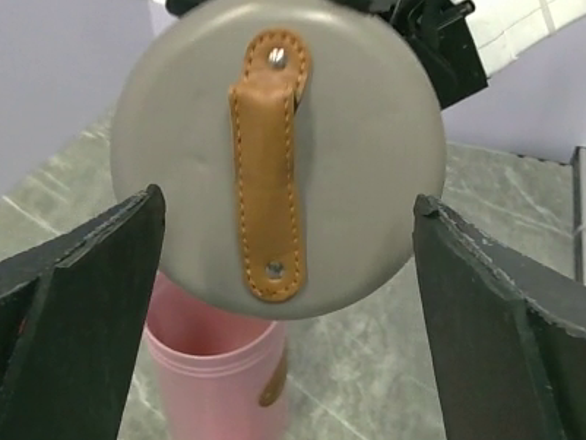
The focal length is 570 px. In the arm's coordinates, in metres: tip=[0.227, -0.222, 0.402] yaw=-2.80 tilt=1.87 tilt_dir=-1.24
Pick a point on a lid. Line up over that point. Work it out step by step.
Lid: pixel (279, 113)
Where the gripper would land: (291, 302)
Offset right in the image ~ -0.002 m
Offset up in the image ~ 0.019 m
Image right, in the arm's axes = (cos(yaw), sin(yaw)) = (cos(-2.80), sin(-2.80)) = (-0.942, -0.335)
Image up, in the arm's axes = (-sin(yaw), cos(yaw)) = (0.335, -0.942)
Move = offset right * image right + offset up * image up = -0.002 * (-0.942, -0.335) + 0.019 * (0.335, -0.942) = (0.008, -0.017) m
New position = tip + move = (0.227, -0.222) + (0.008, -0.017) = (0.235, -0.239) m
Distance to move = sqrt(0.008**2 + (-0.017)**2) = 0.019 m
Lined up already (within 0.02 m)? 0.019 < 0.02, so yes
